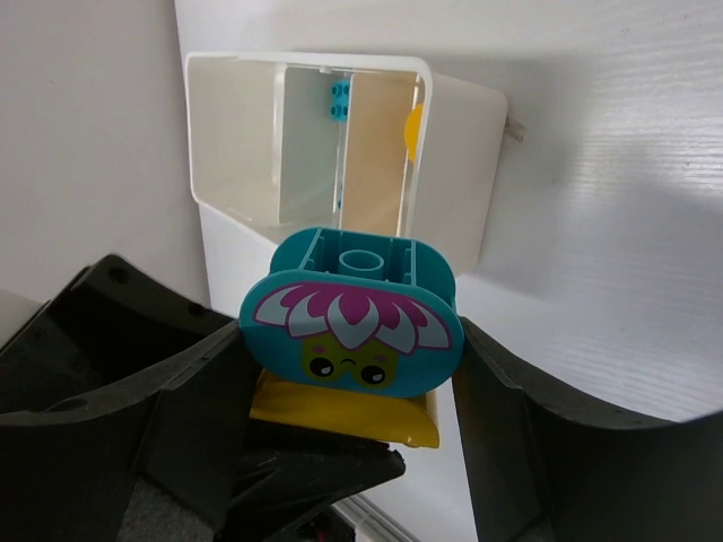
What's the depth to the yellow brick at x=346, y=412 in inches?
5.4 inches.
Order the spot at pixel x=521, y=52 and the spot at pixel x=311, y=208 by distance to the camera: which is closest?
The spot at pixel x=521, y=52.
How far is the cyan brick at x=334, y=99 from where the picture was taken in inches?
14.6 inches.
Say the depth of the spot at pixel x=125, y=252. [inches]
26.2 inches.
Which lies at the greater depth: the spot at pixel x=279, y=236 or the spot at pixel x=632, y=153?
The spot at pixel x=279, y=236.
